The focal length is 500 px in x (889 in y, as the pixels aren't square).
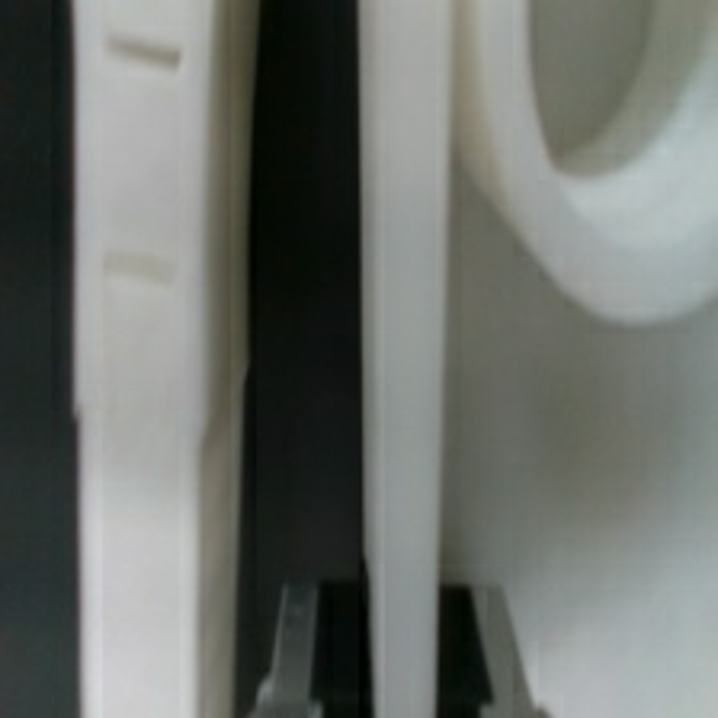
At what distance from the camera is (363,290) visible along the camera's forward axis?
0.11m

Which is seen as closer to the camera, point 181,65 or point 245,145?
point 181,65

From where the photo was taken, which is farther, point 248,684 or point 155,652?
point 248,684

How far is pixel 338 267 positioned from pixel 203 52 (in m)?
0.04

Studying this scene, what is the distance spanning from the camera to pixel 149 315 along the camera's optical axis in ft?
0.27

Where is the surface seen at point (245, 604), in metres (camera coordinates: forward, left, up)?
(0.117, 0.027, -0.033)

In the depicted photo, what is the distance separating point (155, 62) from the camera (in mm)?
78

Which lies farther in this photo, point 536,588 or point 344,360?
point 344,360

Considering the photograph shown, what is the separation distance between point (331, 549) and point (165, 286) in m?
0.05

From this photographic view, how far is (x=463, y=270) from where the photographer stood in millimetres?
81

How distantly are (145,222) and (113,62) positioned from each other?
0.01 meters

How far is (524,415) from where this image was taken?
0.08 meters

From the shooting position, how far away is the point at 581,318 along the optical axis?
82mm

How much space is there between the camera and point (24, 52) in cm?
10.4

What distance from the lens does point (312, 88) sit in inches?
4.12

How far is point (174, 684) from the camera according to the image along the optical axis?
0.09 meters

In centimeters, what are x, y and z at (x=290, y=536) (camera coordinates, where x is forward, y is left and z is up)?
(11.5, 1.7, -2.4)

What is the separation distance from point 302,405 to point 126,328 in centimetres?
3.9

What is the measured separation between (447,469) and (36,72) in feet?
0.31

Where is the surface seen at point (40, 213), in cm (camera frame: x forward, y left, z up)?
(10.8, 6.9, 1.7)
